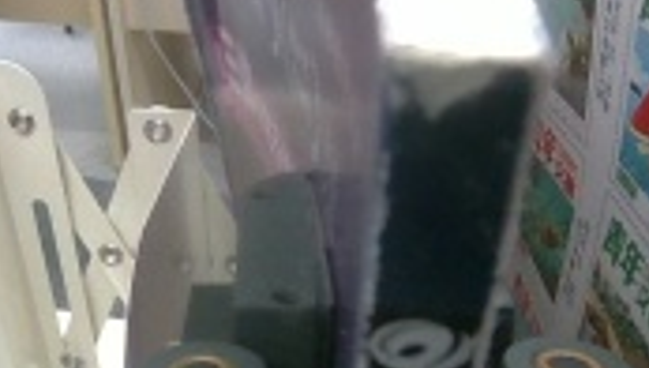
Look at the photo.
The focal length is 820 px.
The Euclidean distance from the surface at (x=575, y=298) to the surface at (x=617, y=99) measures 4 centimetres.
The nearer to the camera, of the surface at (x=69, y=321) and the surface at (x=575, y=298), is the surface at (x=575, y=298).
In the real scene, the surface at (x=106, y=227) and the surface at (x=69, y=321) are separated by 5 centimetres, point to point.
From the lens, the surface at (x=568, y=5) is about 13 centimetres away.
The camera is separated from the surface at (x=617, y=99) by 12 centimetres.
